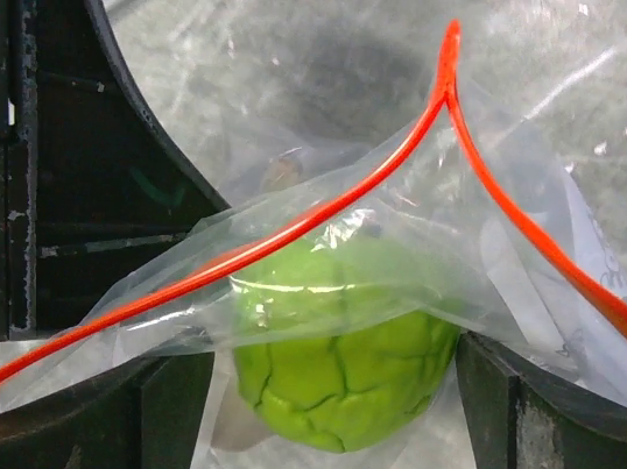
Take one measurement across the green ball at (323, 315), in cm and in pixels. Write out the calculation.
Real size ≈ 5.9 cm
Edges: (285, 248), (391, 433)
Size in the image = √((391 - 285)² + (433 - 248)²) = 213 px
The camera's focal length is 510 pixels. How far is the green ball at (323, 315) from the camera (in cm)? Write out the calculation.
Depth = focal length · real size / size in the image = 510 · 5.9 / 213 = 14.1 cm
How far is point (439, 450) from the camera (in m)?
0.179
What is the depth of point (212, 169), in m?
0.226
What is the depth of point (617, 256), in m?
0.150
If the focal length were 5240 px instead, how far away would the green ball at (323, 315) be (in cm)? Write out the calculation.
Depth = focal length · real size / size in the image = 5240 · 5.9 / 213 = 145.1 cm
